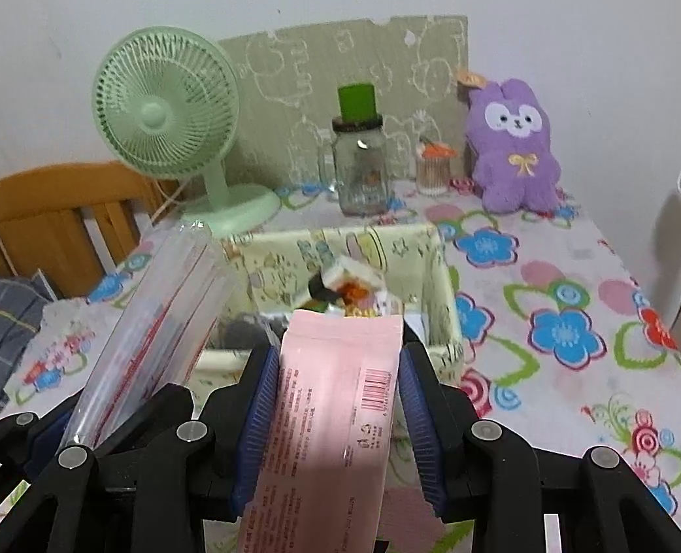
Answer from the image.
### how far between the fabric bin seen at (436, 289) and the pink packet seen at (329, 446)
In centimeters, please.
I'd say 19.7 cm.

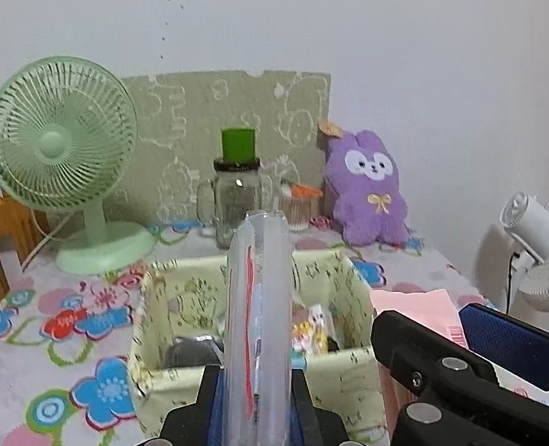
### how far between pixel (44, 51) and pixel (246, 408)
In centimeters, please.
I'd say 71.1 cm.

